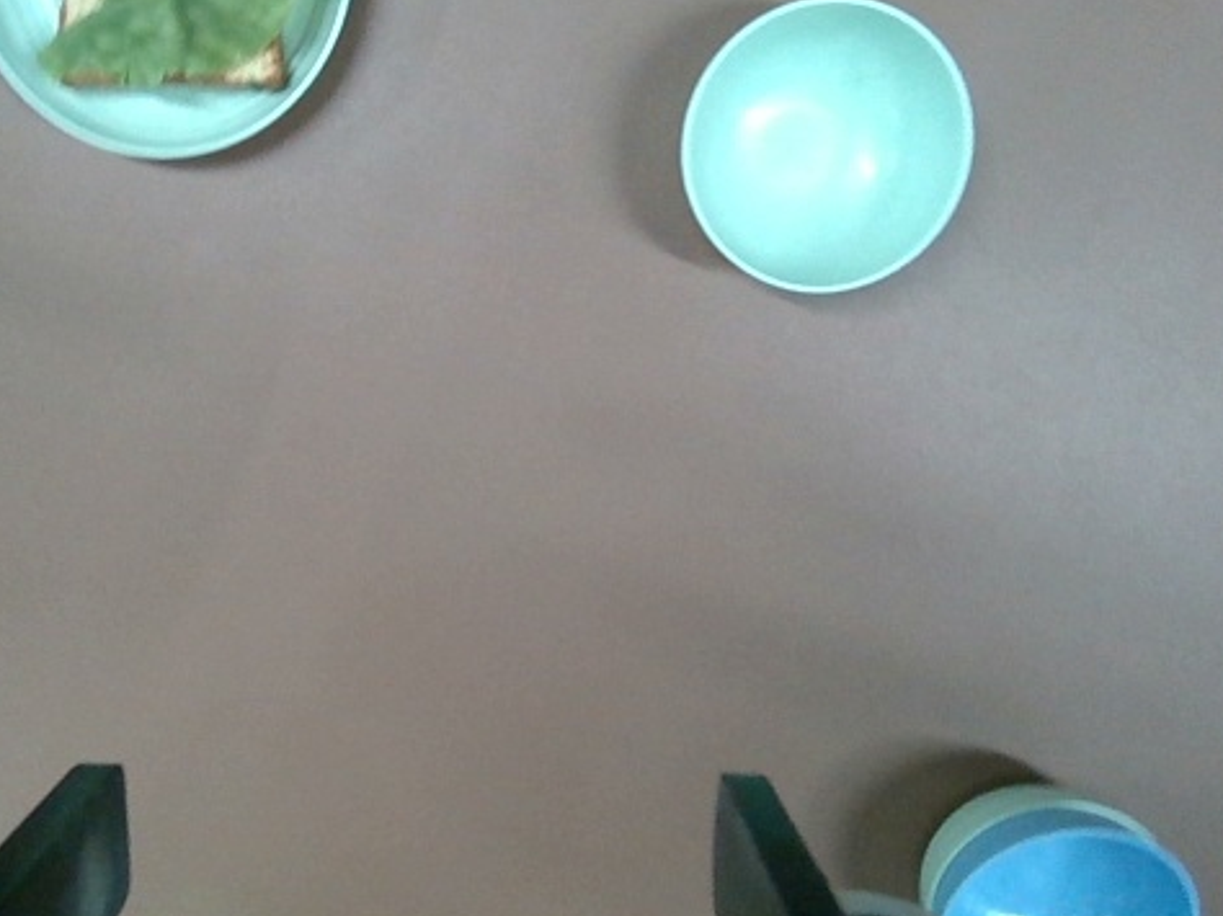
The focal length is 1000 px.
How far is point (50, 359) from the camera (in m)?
0.56
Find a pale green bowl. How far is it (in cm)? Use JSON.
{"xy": [829, 130], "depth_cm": 50.7}
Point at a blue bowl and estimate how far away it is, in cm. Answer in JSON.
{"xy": [1053, 888], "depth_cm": 58.2}
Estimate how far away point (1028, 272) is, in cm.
52.8
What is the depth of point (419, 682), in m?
0.59
